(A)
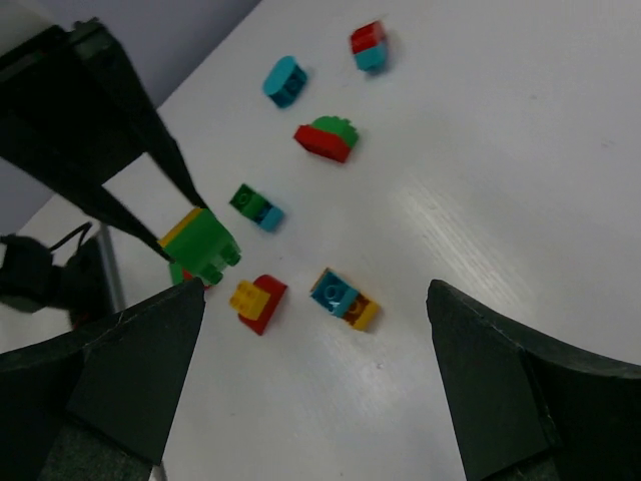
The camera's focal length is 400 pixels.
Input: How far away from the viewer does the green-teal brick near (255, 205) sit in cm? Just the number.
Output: 45.8
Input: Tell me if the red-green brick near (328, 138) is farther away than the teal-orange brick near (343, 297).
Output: Yes
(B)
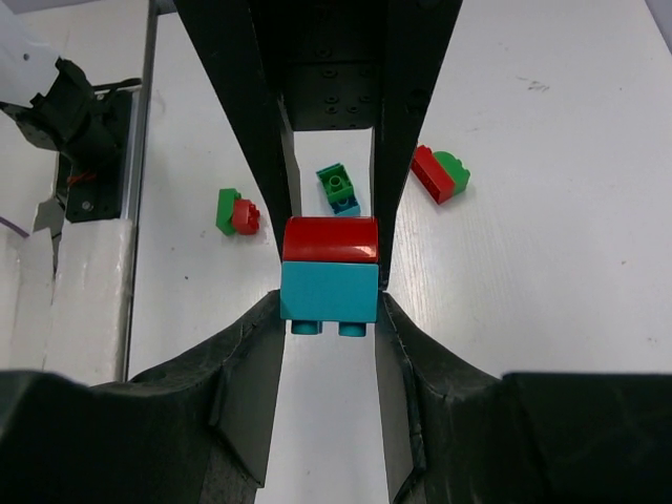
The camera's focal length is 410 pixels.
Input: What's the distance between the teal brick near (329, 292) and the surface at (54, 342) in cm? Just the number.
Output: 48.5
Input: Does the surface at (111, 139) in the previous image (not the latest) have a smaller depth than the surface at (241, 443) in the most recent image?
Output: No
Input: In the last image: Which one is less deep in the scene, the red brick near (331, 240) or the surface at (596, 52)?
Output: red brick near (331, 240)
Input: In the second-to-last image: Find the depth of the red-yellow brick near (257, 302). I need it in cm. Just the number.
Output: 41.1
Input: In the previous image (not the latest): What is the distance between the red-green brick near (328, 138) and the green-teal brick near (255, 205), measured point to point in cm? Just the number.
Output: 11.3
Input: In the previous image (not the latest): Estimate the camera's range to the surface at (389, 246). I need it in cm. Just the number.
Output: 39.6
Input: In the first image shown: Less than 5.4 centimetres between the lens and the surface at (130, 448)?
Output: No
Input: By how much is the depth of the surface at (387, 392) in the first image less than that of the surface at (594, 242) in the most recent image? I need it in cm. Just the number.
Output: 10.0
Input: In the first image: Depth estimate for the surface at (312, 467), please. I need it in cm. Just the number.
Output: 35.8
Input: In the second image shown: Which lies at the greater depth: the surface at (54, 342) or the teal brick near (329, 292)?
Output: surface at (54, 342)
